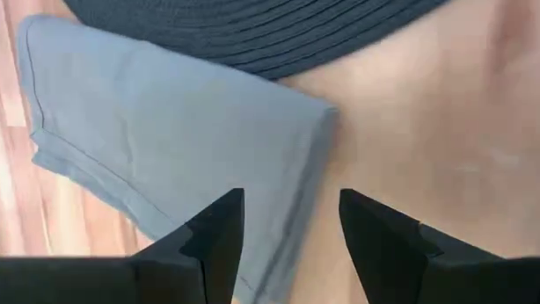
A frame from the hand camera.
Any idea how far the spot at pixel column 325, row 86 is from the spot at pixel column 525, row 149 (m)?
0.073 m.
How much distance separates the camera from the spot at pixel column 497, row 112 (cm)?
9.6 cm.
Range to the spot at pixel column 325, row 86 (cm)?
12.3 cm.
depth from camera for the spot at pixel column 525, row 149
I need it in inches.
3.7 in.
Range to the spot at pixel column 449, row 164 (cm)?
10.5 cm.
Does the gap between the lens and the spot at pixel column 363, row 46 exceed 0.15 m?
No.
